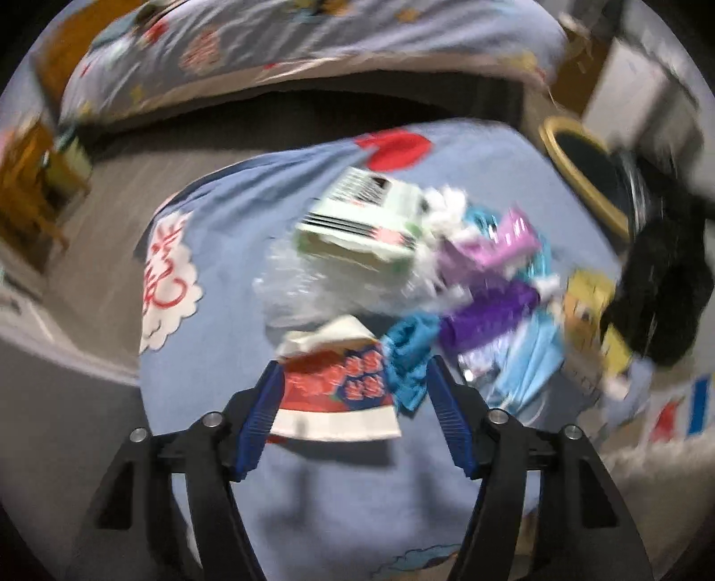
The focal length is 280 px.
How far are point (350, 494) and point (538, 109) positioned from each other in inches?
57.70

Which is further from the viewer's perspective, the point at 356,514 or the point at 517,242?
the point at 517,242

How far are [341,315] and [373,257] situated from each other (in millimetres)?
47

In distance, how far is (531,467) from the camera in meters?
0.060

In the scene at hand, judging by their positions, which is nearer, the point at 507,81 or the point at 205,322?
the point at 205,322

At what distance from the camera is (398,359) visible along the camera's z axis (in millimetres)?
169

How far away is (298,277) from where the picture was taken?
17.8cm

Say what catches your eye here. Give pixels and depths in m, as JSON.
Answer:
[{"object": "blue scrap", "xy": [408, 358], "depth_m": 0.169}, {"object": "blue patterned cushion", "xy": [232, 232], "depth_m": 0.241}]

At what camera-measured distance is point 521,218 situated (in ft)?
0.710

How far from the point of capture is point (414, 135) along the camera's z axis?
0.947ft

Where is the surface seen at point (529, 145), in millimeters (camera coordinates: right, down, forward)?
(256, -224, 307)

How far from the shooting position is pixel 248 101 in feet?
2.531

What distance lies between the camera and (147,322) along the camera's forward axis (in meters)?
0.196

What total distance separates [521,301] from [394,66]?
47.6 cm

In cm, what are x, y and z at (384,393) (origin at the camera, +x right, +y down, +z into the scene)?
(1.4, 5.4, 14.5)

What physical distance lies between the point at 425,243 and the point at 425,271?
2.8 centimetres

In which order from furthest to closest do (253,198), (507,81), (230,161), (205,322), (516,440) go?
(230,161) → (507,81) → (253,198) → (205,322) → (516,440)

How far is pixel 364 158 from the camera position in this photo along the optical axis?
0.269m
